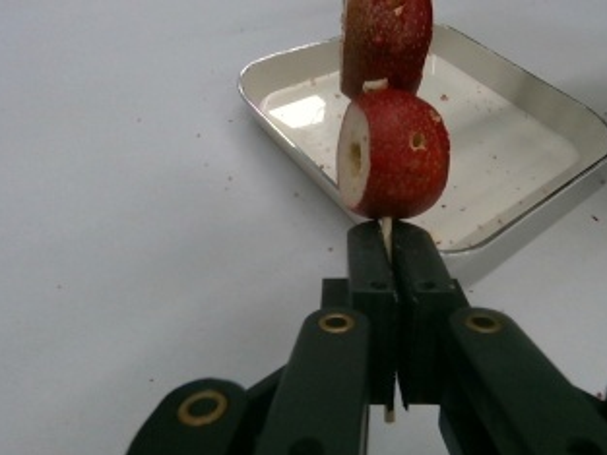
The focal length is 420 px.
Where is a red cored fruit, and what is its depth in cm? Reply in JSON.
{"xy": [394, 140], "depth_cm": 8.9}
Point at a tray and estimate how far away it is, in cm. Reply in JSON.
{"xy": [530, 140], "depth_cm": 22.5}
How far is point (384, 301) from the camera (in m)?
0.077
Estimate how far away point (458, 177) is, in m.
0.200
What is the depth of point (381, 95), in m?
0.093
